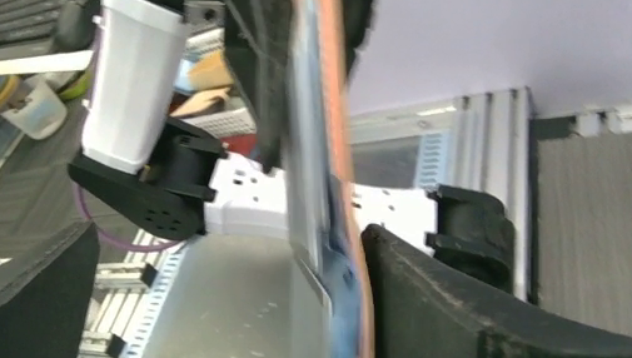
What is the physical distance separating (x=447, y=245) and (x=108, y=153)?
0.922ft

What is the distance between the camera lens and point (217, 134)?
2.874ft

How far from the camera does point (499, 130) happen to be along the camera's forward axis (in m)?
0.713

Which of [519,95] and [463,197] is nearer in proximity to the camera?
[463,197]

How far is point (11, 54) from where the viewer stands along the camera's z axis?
0.642m

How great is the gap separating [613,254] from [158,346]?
1.740ft

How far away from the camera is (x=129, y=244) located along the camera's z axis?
0.868 metres

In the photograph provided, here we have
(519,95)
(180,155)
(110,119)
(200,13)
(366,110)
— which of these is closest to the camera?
(200,13)

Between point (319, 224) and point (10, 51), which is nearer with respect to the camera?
point (319, 224)

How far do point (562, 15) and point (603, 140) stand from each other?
148 mm

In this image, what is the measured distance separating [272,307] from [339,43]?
58.9 cm

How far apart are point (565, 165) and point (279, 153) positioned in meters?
0.540

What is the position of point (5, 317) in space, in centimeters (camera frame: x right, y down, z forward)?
(-5.1, 2.3, 8.4)

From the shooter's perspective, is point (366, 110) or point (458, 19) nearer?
point (458, 19)

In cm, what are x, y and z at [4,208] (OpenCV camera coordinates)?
(-181.9, 17.5, 293.1)

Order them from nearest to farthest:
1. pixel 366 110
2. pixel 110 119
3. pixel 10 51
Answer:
pixel 110 119
pixel 10 51
pixel 366 110

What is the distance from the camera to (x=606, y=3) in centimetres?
63.2

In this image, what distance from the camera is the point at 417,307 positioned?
0.104 meters

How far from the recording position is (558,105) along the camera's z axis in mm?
750

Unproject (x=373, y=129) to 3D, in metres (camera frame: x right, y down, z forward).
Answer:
(0.080, -0.073, 0.810)

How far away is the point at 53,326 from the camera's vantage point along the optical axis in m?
0.107

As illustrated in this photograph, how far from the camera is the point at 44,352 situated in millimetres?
102

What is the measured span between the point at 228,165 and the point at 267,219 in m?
0.059
